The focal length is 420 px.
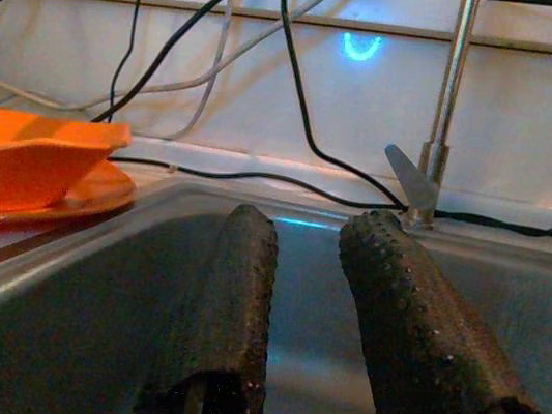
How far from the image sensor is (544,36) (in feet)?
1.28

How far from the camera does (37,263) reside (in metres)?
0.24

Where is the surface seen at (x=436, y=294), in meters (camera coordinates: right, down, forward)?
(0.027, 0.014, 0.069)

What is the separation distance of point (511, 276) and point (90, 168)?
0.37m

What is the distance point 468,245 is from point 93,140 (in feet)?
1.20

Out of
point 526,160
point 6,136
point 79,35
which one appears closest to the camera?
point 6,136

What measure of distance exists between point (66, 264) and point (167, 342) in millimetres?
221

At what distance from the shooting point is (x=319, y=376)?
16.72 inches

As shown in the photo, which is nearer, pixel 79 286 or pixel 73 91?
pixel 79 286

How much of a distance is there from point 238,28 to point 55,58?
0.25 m

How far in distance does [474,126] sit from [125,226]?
368mm

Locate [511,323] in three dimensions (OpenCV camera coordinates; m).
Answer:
(0.218, 0.108, 0.383)

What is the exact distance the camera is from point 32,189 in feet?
0.91

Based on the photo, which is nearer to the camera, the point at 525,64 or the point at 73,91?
the point at 525,64

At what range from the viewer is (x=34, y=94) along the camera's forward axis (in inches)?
21.70

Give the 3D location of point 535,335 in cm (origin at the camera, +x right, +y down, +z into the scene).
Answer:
(23.6, 11.7, 37.6)

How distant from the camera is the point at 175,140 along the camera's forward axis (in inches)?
20.73

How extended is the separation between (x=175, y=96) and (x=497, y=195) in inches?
15.45

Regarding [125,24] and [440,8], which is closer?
[440,8]

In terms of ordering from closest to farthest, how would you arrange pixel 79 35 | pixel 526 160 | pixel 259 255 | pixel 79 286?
pixel 259 255, pixel 79 286, pixel 526 160, pixel 79 35

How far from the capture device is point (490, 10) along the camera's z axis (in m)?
0.39

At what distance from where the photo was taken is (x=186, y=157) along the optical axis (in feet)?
1.69

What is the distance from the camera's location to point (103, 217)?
12.82 inches
